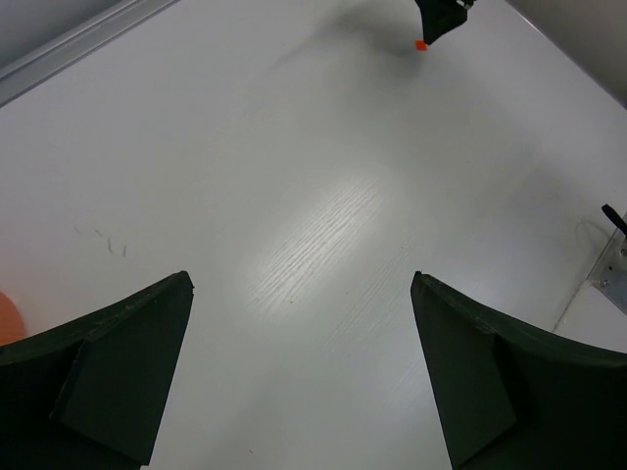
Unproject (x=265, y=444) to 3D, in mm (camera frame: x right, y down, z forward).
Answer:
(-55, 225, 411)

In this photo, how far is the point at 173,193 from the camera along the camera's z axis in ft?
1.53

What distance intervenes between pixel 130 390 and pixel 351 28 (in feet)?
2.02

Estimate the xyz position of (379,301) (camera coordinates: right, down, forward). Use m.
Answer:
(0.078, 0.082, 0.480)

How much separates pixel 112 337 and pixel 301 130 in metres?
0.46

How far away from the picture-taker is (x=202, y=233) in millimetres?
459

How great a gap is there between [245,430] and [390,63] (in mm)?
541

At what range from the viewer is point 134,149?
471mm

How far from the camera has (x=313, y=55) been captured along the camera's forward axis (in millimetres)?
563

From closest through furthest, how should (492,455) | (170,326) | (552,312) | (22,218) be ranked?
(492,455) → (170,326) → (22,218) → (552,312)

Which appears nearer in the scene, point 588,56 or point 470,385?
point 470,385

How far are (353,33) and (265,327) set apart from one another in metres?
0.46

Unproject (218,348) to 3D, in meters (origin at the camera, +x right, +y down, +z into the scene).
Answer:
(-0.110, 0.126, 0.428)

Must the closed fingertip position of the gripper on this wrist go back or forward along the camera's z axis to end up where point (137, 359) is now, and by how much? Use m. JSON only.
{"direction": "back", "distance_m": 0.044}

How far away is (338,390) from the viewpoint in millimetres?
441

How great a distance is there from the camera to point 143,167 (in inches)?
18.40

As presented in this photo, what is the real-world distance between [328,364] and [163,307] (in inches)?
13.89

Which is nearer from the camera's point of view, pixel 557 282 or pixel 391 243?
pixel 391 243

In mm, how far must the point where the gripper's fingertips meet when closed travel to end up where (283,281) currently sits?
317

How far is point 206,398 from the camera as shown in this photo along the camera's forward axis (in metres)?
0.41

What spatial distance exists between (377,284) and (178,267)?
0.24 metres

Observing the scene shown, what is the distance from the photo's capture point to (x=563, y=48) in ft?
2.31

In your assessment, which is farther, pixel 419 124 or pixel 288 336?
pixel 419 124

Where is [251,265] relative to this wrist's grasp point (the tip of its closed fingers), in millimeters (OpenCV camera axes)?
(-72, 18, 311)

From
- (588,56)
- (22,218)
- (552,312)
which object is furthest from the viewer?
(588,56)

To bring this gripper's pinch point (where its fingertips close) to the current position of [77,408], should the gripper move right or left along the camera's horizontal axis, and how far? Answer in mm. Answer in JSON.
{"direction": "left", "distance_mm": 43}

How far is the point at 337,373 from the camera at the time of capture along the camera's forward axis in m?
0.45
